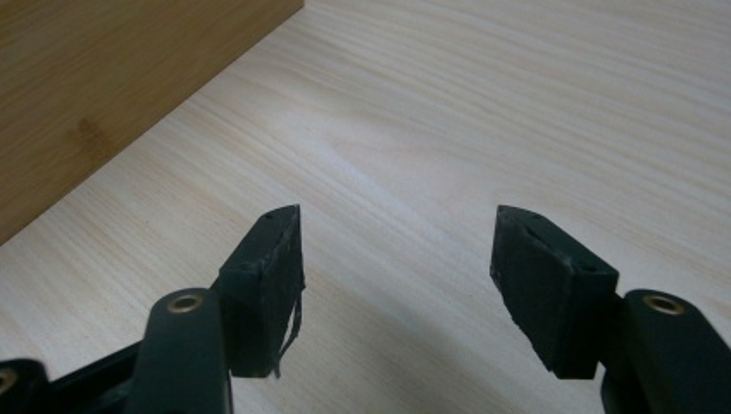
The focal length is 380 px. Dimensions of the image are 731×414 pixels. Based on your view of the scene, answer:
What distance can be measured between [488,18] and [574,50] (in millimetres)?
53

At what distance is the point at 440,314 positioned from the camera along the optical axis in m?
0.13

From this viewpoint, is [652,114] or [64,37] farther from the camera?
[652,114]

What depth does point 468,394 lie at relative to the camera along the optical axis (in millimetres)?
121

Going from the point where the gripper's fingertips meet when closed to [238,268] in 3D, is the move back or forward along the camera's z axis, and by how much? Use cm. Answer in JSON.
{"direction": "back", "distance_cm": 4.4}

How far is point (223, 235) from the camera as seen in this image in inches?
6.06

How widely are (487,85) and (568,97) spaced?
40mm

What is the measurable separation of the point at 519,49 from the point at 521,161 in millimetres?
79

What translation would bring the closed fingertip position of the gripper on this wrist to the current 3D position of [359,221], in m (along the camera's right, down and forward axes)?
(-0.011, 0.000, 0.042)

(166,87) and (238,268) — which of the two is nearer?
(238,268)

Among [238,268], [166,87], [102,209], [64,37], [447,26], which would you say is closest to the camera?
[238,268]

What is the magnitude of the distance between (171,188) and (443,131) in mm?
127

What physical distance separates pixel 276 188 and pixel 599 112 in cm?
15.7

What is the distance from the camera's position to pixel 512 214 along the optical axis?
89 mm

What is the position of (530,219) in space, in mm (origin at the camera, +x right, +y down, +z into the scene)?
(38, 3, 85)

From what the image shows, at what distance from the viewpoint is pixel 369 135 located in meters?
0.18

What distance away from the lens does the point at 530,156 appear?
16.8 centimetres

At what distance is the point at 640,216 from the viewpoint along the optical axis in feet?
0.49

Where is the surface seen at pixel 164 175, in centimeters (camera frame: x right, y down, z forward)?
(-9.2, -1.5, 17.1)

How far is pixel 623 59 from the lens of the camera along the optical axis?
0.652 ft

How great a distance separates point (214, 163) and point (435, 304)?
0.12m

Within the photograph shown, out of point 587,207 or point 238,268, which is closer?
point 238,268

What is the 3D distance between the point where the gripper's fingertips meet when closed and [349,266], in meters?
0.04

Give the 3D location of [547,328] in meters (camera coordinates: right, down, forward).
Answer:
(0.036, 0.024, 0.073)

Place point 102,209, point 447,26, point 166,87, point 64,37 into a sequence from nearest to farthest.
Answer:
point 64,37, point 102,209, point 166,87, point 447,26

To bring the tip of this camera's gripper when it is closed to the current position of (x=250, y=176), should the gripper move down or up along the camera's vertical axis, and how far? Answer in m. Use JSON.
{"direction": "up", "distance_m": 0.020}

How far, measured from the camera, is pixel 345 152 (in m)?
0.17
